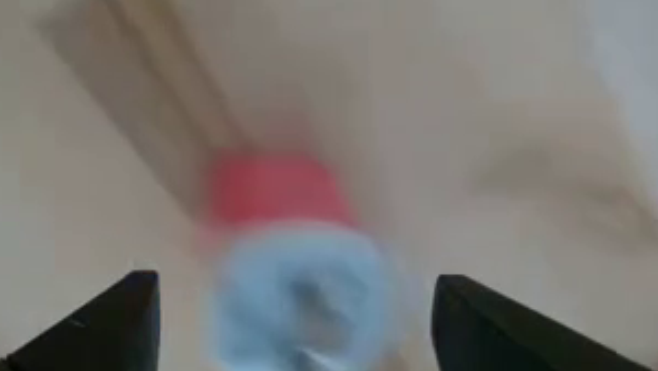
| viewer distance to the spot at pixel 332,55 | 13 centimetres |
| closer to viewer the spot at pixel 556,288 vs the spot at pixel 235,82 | the spot at pixel 235,82 |
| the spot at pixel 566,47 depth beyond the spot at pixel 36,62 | 2 centimetres |
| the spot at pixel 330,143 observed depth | 14 centimetres |
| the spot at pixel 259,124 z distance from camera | 14 centimetres |
